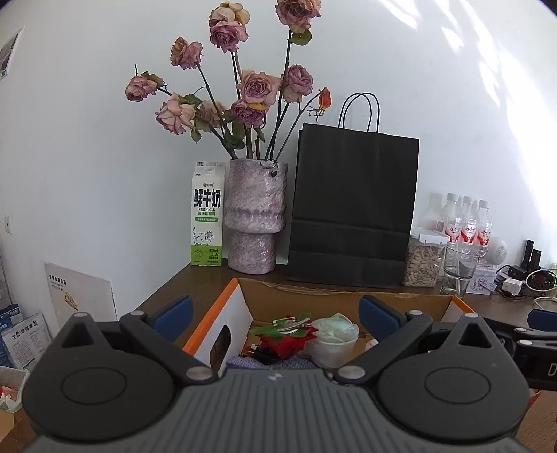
Of the two, the spot at (348, 348) and the spot at (282, 165), the one nearest the camera is the spot at (348, 348).
From the lens, the spot at (79, 222) is about 701 millimetres away.
In this image, the depth of the spot at (462, 291) is roughly 469 millimetres.
The range from the camera to the spot at (297, 278) is 543 millimetres.
From the look of it, the spot at (94, 272) is 732 millimetres from the camera.
From where the picture was taken, the spot at (405, 160) is about 473 millimetres away.
